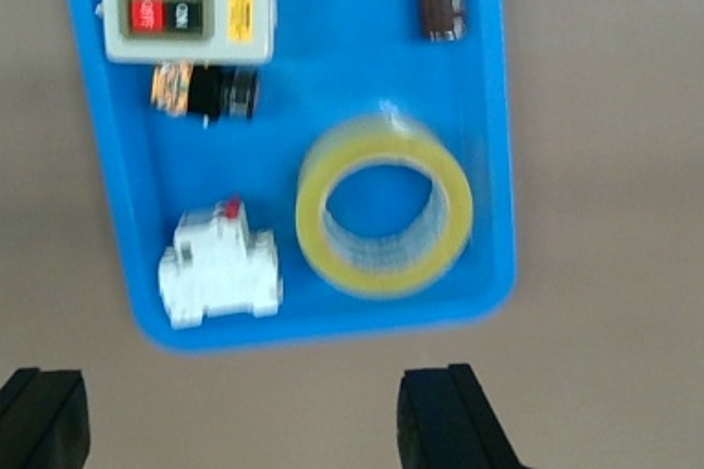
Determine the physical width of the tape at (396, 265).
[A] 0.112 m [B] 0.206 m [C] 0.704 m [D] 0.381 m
[A] 0.112 m
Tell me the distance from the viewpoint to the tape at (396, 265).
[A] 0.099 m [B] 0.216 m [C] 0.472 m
[C] 0.472 m
